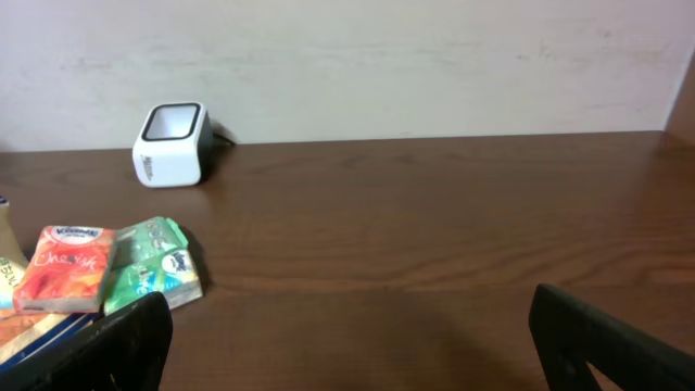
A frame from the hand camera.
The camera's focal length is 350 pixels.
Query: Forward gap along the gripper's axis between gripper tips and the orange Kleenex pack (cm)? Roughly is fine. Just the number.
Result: 14
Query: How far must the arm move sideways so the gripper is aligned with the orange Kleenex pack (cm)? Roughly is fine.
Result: 21 left
